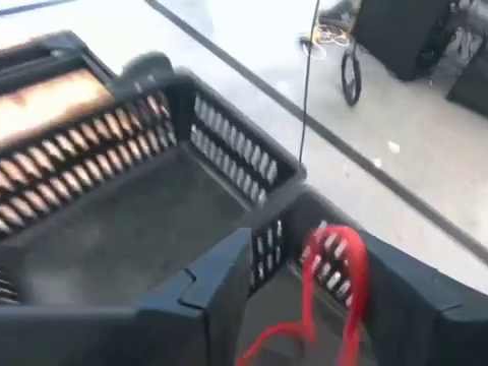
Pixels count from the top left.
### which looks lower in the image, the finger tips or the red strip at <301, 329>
the red strip at <301, 329>

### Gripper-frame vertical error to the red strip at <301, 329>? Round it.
down by 0.08 m

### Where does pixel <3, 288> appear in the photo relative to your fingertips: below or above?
below

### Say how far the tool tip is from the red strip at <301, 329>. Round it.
0.09 m

